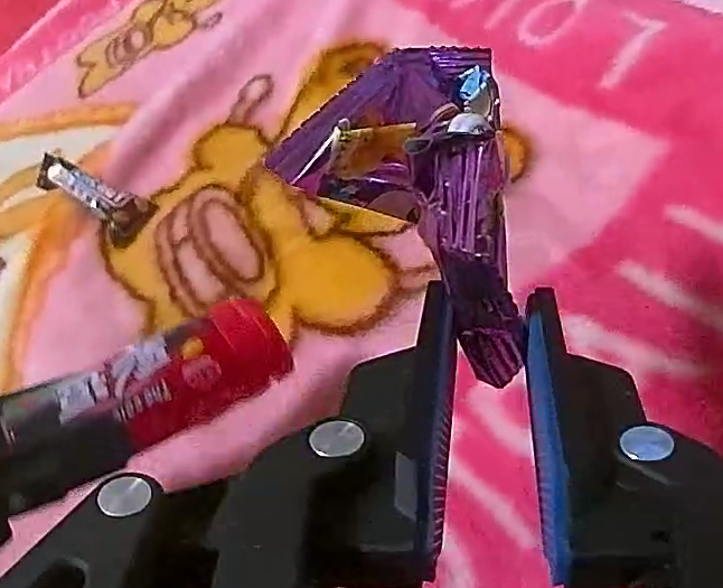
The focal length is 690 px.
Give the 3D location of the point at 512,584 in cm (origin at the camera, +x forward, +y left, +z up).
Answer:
(18.0, -3.8, -8.4)

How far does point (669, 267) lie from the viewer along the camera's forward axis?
0.690 feet

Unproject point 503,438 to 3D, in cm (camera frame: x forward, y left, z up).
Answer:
(20.4, -4.1, -4.5)

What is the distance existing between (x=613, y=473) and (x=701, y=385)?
0.407 feet

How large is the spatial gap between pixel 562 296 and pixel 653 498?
0.15 m

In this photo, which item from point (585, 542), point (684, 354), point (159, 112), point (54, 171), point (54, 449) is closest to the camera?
point (585, 542)

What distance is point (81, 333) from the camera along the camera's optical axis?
310 millimetres

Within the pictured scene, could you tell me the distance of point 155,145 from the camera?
39.5cm

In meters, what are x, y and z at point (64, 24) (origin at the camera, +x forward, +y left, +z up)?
(0.726, 0.370, 0.296)

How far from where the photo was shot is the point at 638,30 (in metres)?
0.27

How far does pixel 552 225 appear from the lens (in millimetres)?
246

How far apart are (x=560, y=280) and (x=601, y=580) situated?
165 millimetres

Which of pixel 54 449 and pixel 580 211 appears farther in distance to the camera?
pixel 580 211

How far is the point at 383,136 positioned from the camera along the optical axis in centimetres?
13.3

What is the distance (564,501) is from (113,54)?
0.61m

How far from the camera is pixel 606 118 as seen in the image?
260mm

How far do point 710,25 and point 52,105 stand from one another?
1.767 feet

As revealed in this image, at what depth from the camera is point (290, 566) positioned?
0.07 metres

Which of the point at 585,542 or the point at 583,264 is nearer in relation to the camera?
the point at 585,542

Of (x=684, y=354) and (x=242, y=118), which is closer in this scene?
(x=684, y=354)

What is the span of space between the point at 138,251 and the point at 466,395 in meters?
0.20

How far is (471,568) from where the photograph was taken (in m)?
0.19

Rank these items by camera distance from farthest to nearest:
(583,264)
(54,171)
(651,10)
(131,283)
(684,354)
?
(54,171) > (131,283) > (651,10) > (583,264) > (684,354)
